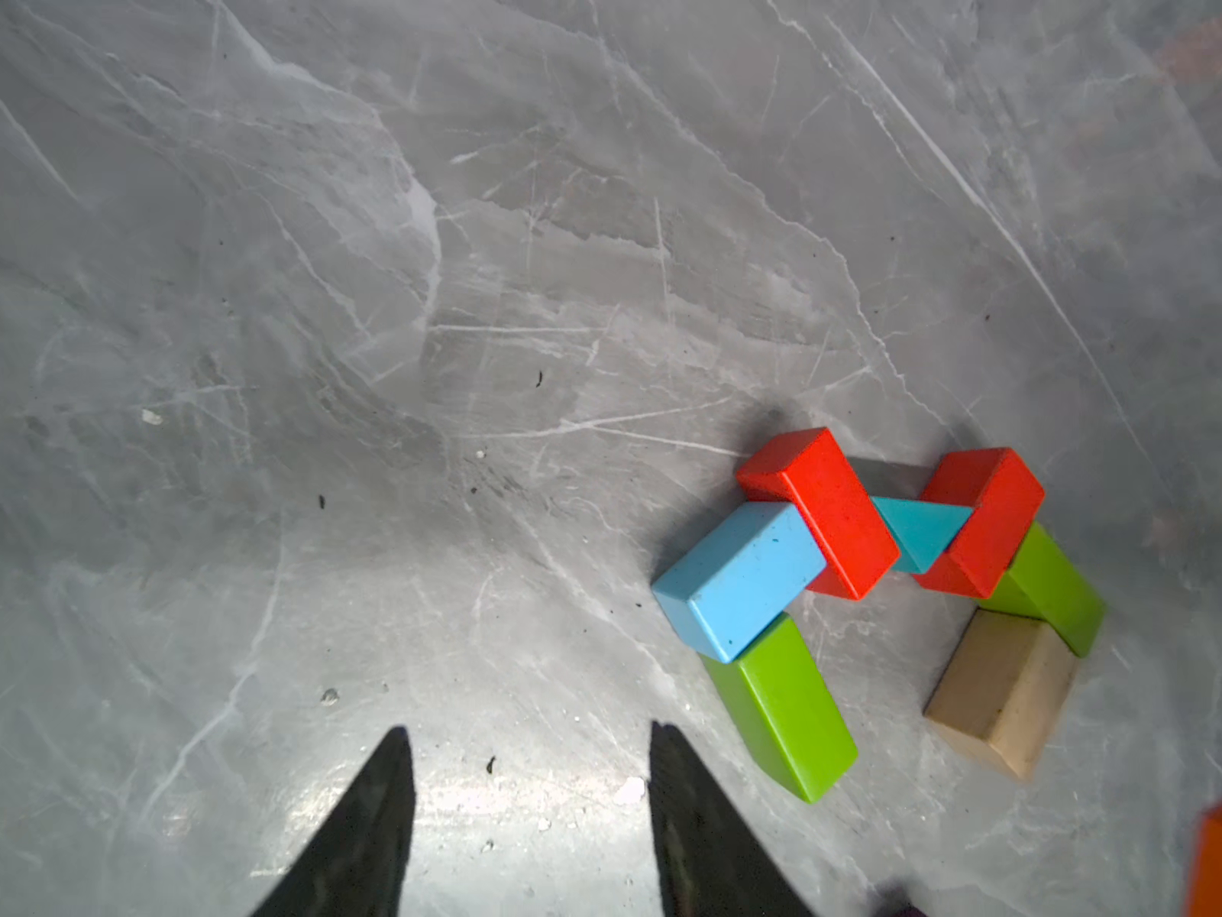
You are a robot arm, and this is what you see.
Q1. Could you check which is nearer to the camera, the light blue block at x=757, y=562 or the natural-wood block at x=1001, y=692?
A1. light blue block

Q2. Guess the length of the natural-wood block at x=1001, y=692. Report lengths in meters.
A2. 0.065

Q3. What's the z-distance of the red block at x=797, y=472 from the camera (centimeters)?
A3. 19.6

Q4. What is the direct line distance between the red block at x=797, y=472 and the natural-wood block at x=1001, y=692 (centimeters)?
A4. 14.0

